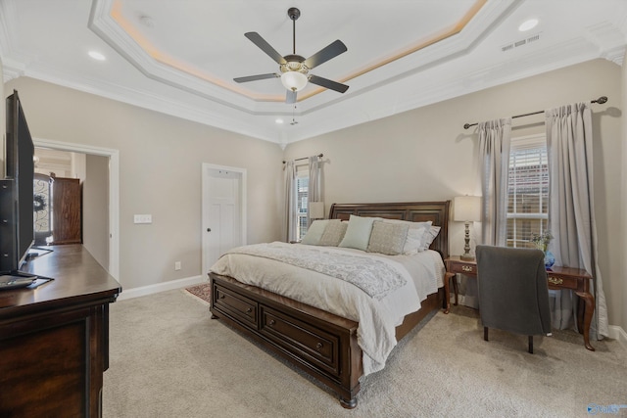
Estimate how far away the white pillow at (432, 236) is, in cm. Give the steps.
Opposite edges: (438, 226), (421, 250)
Real span ≈ 40.2 cm
Apparent span = √((438 - 421)² + (250 - 226)²) = 29 px
Focal length ≈ 260 px
Distance from the camera = focal length × real span / apparent span = 260 × 40.2 / 29 = 360.4 cm
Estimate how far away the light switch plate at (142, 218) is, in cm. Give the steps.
Opposite edges: (133, 219), (152, 219)
Real span ≈ 28.4 cm
Apparent span = 152 - 133 = 19 px
Distance from the camera = focal length × real span / apparent span = 260 × 28.4 / 19 = 388.6 cm
